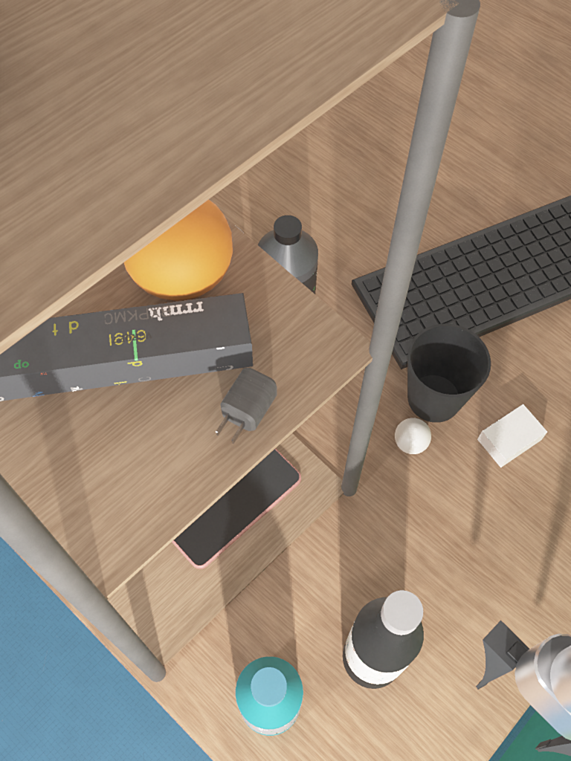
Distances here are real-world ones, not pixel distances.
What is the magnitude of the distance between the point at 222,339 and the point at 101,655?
1.322 meters

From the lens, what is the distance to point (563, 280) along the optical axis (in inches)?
40.26

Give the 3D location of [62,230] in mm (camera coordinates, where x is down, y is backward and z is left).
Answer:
(-55, -304, 81)

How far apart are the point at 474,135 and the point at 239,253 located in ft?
1.981

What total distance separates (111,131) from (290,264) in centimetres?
58.6

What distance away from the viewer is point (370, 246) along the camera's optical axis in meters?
1.064

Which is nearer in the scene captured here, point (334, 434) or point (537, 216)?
point (334, 434)

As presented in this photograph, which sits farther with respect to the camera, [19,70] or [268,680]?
[268,680]

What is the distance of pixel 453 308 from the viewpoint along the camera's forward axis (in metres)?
1.004

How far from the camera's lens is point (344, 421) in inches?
37.60

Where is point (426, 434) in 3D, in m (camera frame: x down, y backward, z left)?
(0.058, -0.910, -0.153)

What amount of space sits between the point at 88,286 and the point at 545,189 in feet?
3.060

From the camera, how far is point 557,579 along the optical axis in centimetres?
87.6

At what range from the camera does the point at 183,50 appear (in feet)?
1.132

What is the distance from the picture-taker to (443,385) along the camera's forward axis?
0.972 metres

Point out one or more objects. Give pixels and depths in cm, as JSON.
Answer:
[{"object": "bottle", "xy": [269, 695], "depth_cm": 69.8}, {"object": "keyboard", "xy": [484, 277], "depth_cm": 102.7}]

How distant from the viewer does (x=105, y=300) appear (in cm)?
65.4
